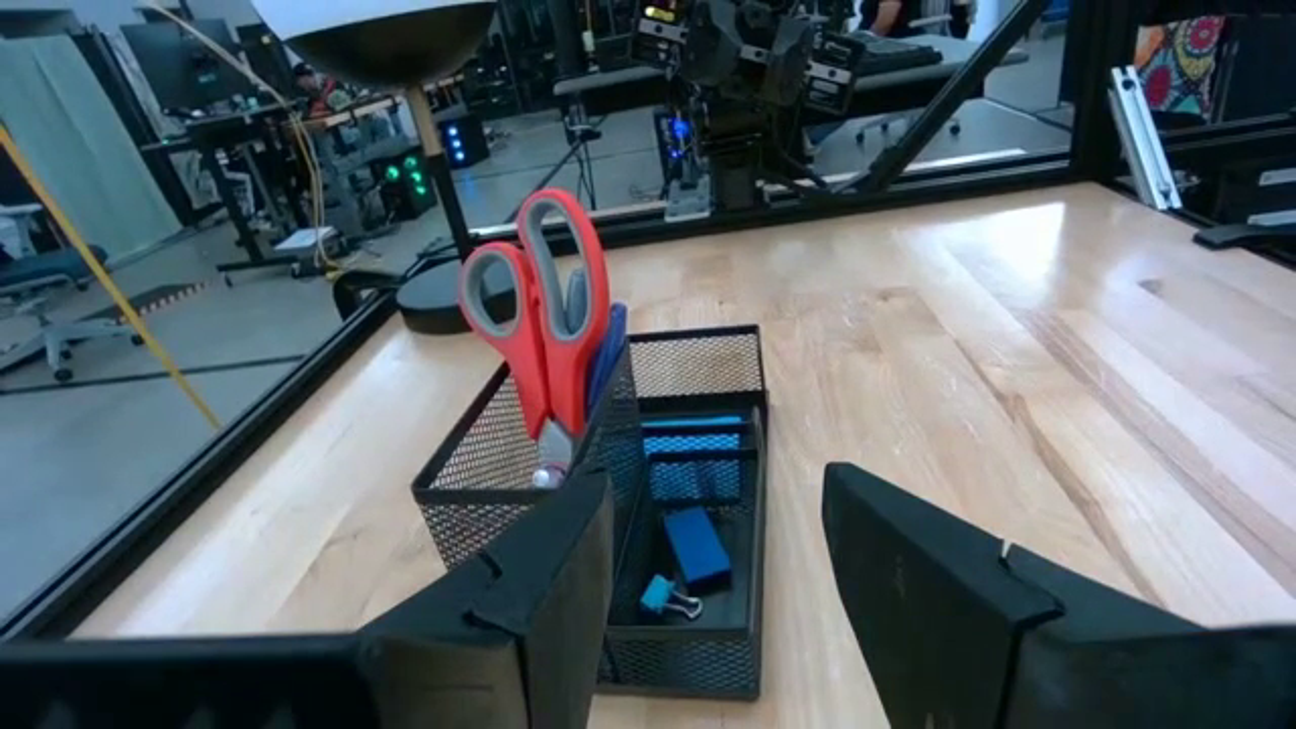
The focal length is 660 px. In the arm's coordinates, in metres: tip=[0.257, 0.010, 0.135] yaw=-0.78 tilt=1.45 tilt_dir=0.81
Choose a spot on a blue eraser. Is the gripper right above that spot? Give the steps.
Blue eraser: at (691, 529)
Where the gripper would land: below the picture
Error right in the picture: about -0.015 m
Error up in the picture: about 0.156 m
Picture right, in the arm's axes = (cos(yaw), sin(yaw)) = (cos(-0.78), sin(-0.78)) = (0.711, -0.703)
Picture up, in the arm's axes = (-sin(yaw), cos(yaw)) = (0.703, 0.711)
Move = error right * picture right + error up * picture up = -0.015 * (0.711, -0.703) + 0.156 * (0.703, 0.711) = (0.099, 0.121) m
New position = tip + move = (0.257, 0.010) + (0.099, 0.121) = (0.356, 0.131) m
Length of the move = sqrt(0.099^2 + 0.121^2) = 0.156 m
Lined up (within 0.02 m)? 0.156 >= 0.02, so no
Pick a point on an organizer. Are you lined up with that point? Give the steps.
Organizer: at (673, 438)
Where the gripper would land: below the picture
Error right in the picture: about -0.021 m
Error up in the picture: about 0.233 m
Picture right, in the arm's axes = (cos(yaw), sin(yaw)) = (cos(-0.78), sin(-0.78)) = (0.711, -0.703)
Picture up, in the arm's axes = (-sin(yaw), cos(yaw)) = (0.703, 0.711)
Move = error right * picture right + error up * picture up = -0.021 * (0.711, -0.703) + 0.233 * (0.703, 0.711) = (0.149, 0.180) m
New position = tip + move = (0.257, 0.010) + (0.149, 0.180) = (0.406, 0.190) m
Length of the move = sqrt(0.149^2 + 0.180^2) = 0.234 m
Lined up (within 0.02 m)? 0.234 >= 0.02, so no
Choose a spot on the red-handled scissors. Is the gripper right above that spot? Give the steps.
Red-handled scissors: at (547, 343)
Where the gripper would land: below the picture
Error right in the picture: about -0.061 m
Error up in the picture: about 0.159 m
Picture right, in the arm's axes = (cos(yaw), sin(yaw)) = (cos(-0.78), sin(-0.78)) = (0.711, -0.703)
Picture up, in the arm's axes = (-sin(yaw), cos(yaw)) = (0.703, 0.711)
Move = error right * picture right + error up * picture up = -0.061 * (0.711, -0.703) + 0.159 * (0.703, 0.711) = (0.068, 0.156) m
New position = tip + move = (0.257, 0.010) + (0.068, 0.156) = (0.325, 0.166) m
Length of the move = sqrt(0.068^2 + 0.156^2) = 0.170 m
Lined up (within 0.02 m)? 0.170 >= 0.02, so no
